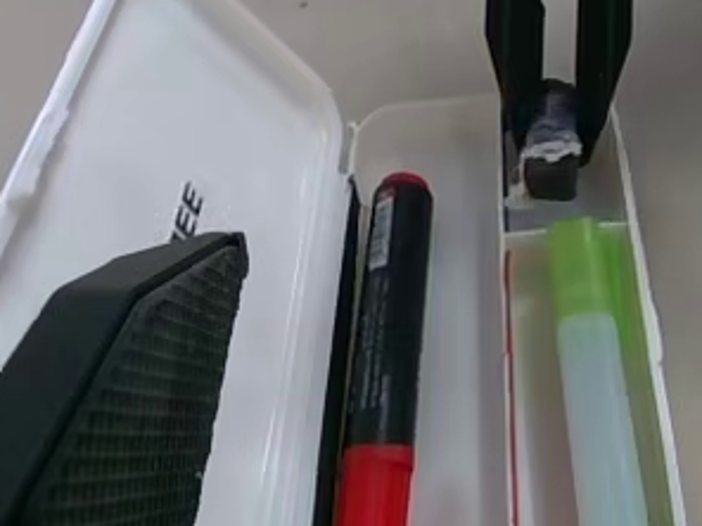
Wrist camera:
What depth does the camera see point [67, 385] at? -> Approx. 7.0 cm.
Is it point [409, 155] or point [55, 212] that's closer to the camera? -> Point [55, 212].
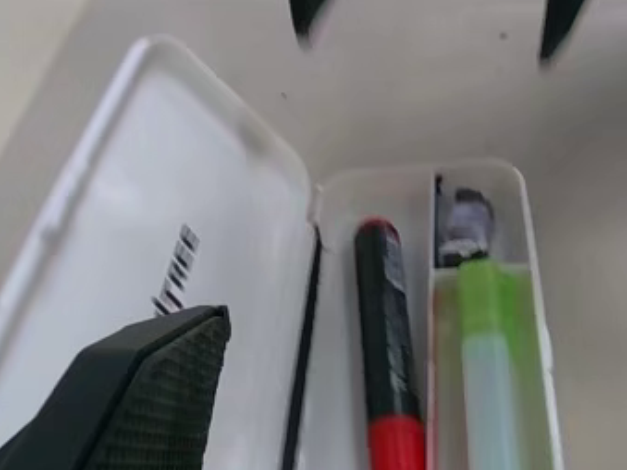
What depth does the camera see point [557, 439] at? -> Approx. 21.2 cm.
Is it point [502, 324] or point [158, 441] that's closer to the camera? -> Point [158, 441].
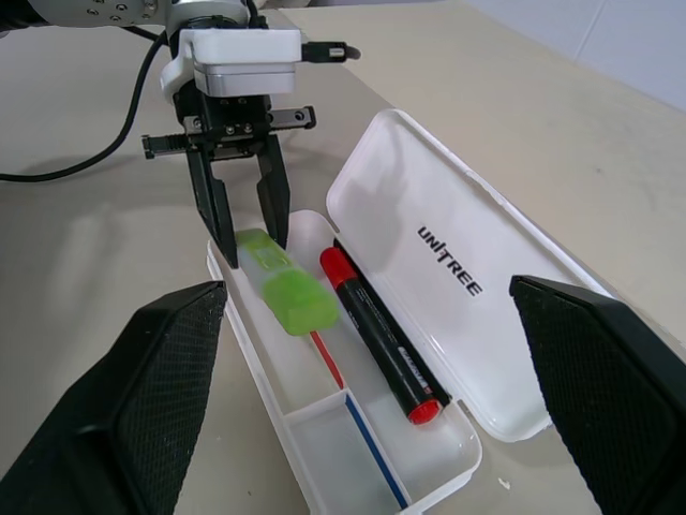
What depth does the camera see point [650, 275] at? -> Approx. 31.6 cm.
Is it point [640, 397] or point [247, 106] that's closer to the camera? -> Point [640, 397].
